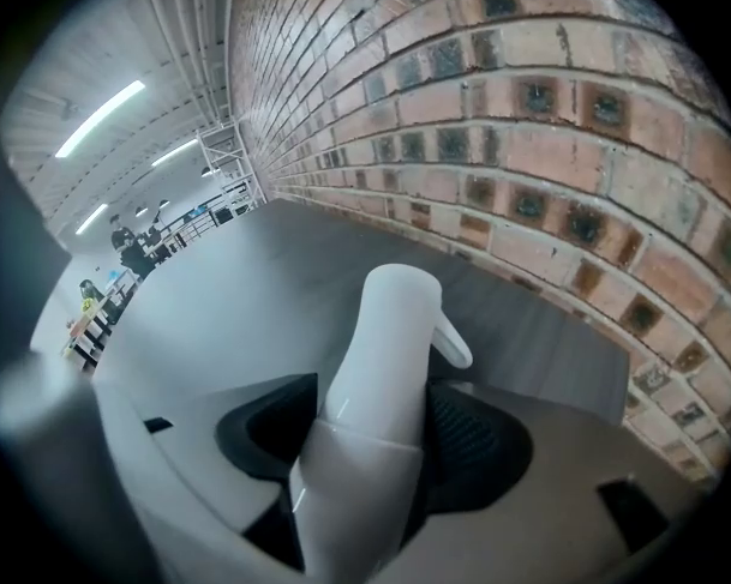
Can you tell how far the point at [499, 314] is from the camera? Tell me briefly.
Depth: 138 mm.
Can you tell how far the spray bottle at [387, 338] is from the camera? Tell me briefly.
Depth: 91 mm.
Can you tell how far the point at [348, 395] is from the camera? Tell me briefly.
Depth: 77 mm.
